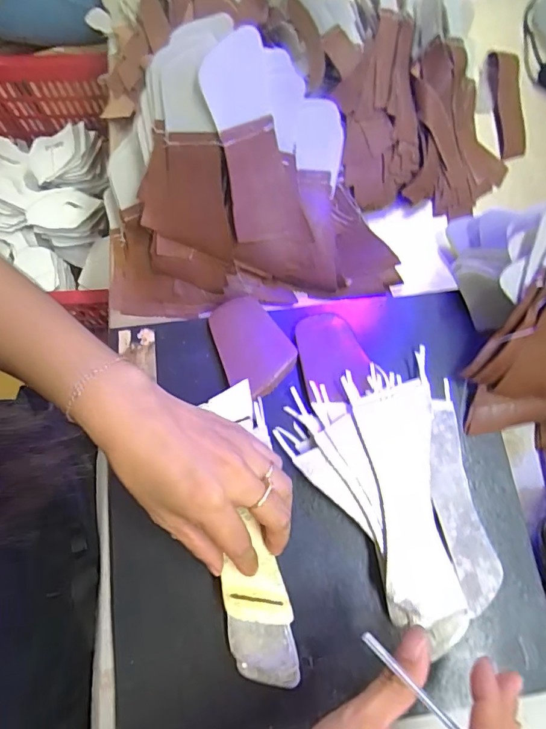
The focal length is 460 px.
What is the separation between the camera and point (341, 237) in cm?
42.0

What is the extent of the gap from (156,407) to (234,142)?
8.06 inches

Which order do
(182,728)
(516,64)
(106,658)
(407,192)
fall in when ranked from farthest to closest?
(516,64) → (407,192) → (106,658) → (182,728)

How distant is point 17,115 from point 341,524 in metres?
0.89

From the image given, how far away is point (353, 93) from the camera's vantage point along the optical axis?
1.359 feet

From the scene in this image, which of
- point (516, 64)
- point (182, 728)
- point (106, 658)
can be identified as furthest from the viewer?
point (516, 64)

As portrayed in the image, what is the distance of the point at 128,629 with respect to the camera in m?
0.32

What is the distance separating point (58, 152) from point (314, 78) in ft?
1.85

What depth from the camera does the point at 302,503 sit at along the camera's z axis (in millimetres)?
349

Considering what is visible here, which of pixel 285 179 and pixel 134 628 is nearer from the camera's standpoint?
pixel 134 628

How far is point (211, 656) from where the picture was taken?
0.32m

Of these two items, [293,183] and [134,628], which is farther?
[293,183]

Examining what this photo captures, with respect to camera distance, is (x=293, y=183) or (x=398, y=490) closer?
(x=398, y=490)

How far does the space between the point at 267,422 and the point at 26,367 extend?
0.17 meters

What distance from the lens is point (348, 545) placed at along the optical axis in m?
0.34

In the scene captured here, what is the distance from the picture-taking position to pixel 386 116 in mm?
414

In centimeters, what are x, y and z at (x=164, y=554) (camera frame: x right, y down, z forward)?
(-7.9, 13.7, 33.3)

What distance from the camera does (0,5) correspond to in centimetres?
73.3

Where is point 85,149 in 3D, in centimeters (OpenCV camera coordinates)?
(-32.9, -37.6, 80.8)

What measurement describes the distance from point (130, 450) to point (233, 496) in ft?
0.21

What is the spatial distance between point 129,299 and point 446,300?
0.912ft

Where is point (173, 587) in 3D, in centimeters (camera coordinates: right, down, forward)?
(-7.1, 15.9, 32.9)

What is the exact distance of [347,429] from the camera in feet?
1.13
